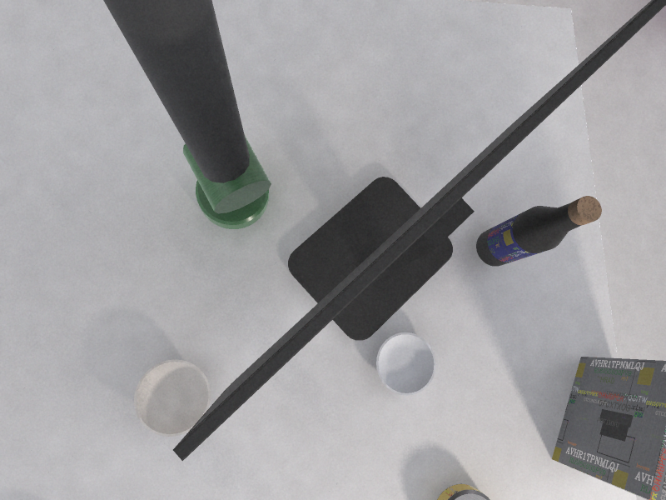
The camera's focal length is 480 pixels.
Let me know whether point [337, 425] is farther from the camera than 100 centimeters. True or false?
false
Who's closer to the camera, the monitor at [372, 229] or the bottle at [534, 231]? Reply in plain English.
In the comparison between the monitor at [372, 229] and the bottle at [534, 231], the closer to the camera is the bottle.
Estimate the distance between the camera and point [91, 83]. No need to be exact. Reply in plain English.
Point [91, 83] has a depth from the camera of 72 centimeters.
Report the depth value at the bowl at [405, 363]. No need to be exact. Reply in plain English.
Along the camera's viewing axis, the bowl at [405, 363] is 70 centimeters out.
Straight-line distance, the monitor at [372, 229] to the bowl at [405, 363]? No need to be exact. Reply in plain English.
The bowl at [405, 363] lies at a distance from the monitor at [372, 229] of about 21 centimeters.
Calculate the distance from point [259, 370] to the bottle at [534, 231]. No need to be exact. Reply in plain English.
The 3D distance between point [259, 370] and the bottle at [534, 231] comes to 46 centimeters.
How far into the scene is point [127, 227], counting from the camera? No need to be exact. Reply in plain English.
The camera sees point [127, 227] at a depth of 69 centimeters.
Between point [259, 370] and point [209, 399], which is further from where the shot was taken? Reply in plain English.
Seen from the camera, of point [209, 399] and point [259, 370] the further one is point [209, 399].
